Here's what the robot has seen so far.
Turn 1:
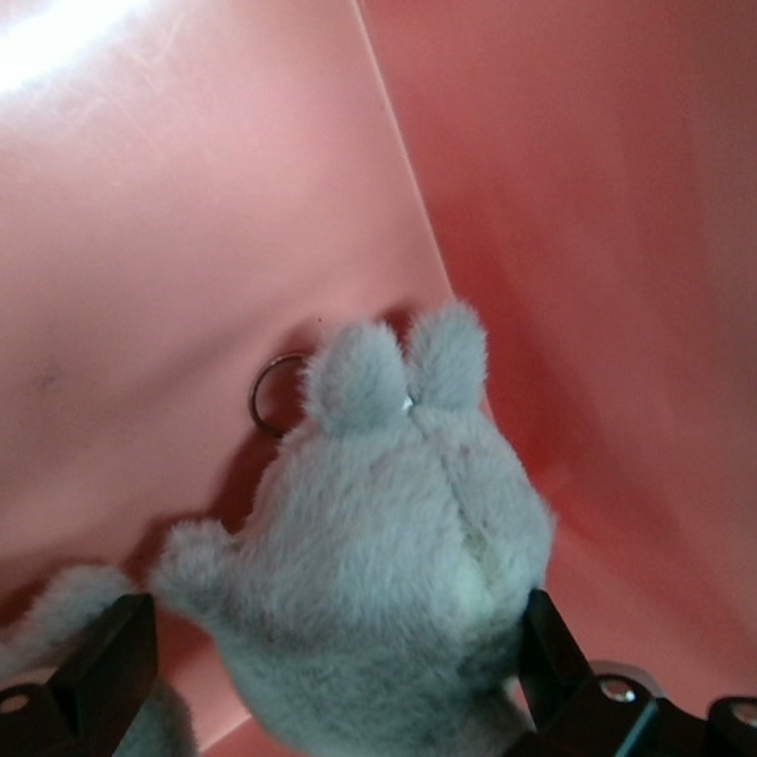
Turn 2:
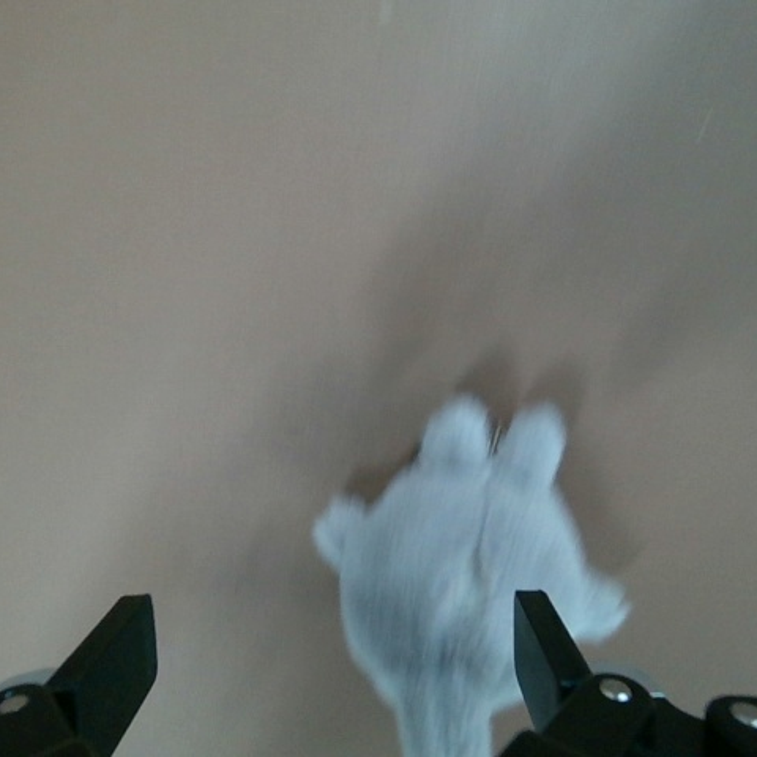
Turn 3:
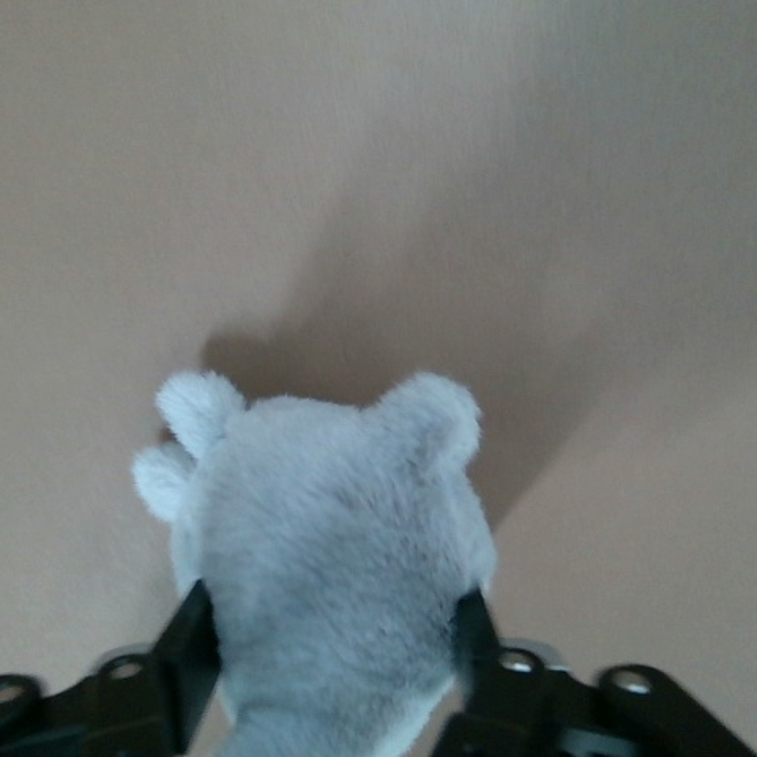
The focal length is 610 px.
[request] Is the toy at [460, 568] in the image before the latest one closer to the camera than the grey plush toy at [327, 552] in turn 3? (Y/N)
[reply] N
